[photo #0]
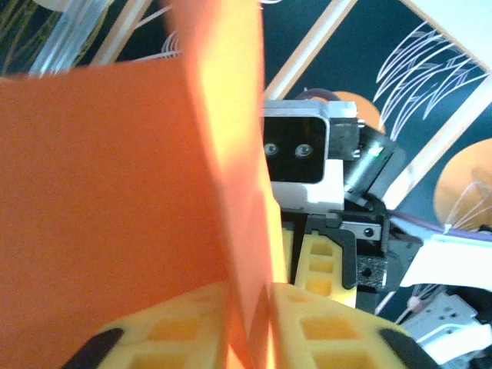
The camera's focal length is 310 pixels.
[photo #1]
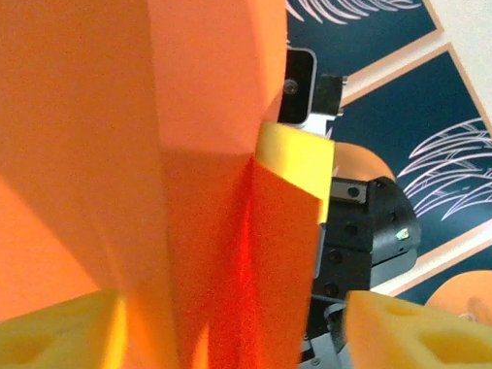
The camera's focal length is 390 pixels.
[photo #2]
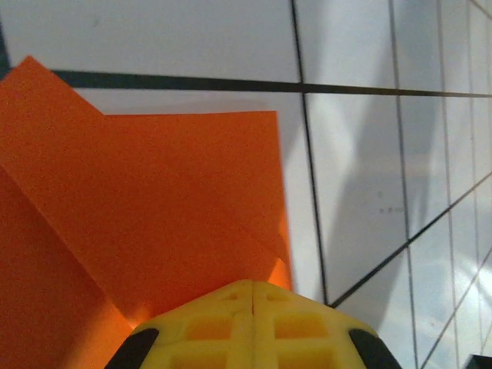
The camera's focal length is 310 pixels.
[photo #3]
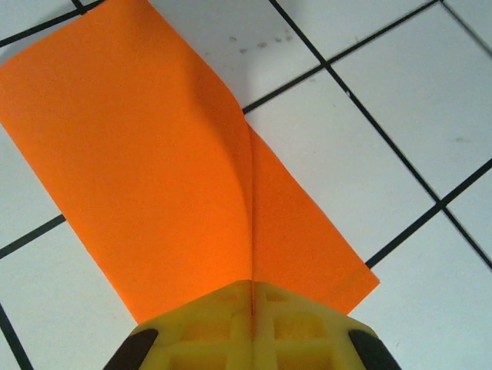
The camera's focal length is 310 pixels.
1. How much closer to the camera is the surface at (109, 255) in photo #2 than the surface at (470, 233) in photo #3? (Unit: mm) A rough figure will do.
91 mm
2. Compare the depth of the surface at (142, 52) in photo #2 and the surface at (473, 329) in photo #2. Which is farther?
the surface at (473, 329) in photo #2
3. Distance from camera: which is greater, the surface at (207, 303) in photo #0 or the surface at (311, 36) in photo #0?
the surface at (311, 36) in photo #0
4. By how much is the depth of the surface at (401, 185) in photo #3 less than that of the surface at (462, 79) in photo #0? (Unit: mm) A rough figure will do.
464 mm
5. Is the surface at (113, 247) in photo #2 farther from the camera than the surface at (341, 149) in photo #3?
no
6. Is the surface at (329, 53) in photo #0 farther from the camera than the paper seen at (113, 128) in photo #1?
yes
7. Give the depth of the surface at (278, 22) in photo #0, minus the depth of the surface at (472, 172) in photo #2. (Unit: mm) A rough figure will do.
305 mm
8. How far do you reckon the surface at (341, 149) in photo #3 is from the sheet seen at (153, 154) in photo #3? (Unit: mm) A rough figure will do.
about 98 mm
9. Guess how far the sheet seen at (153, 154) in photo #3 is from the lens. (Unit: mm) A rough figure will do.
about 150 mm
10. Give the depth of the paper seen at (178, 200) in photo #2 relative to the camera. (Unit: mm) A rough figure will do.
about 76 mm
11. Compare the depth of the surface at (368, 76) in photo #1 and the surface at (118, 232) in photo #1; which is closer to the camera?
the surface at (118, 232) in photo #1
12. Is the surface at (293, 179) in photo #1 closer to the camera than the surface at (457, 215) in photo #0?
yes
